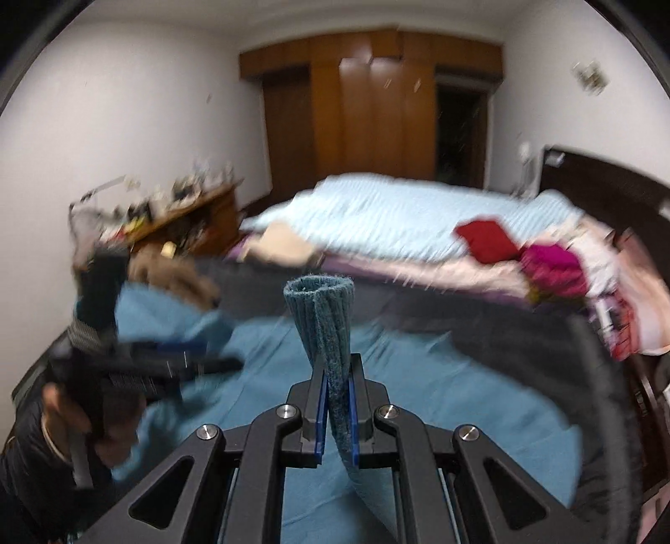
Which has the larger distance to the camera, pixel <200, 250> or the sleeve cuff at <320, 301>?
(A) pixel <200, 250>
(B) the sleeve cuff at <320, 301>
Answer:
A
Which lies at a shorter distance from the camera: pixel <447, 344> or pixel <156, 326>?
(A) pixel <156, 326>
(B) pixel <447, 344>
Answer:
A
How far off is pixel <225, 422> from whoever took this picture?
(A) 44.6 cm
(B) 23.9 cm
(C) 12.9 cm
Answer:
B
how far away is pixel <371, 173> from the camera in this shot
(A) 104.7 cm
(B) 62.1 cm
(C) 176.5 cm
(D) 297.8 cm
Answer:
D
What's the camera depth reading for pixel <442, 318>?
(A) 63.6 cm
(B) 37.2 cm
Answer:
B
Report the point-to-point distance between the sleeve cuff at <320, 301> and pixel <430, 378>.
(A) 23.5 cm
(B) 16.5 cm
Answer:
A
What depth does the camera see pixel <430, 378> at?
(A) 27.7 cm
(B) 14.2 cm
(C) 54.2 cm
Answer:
A
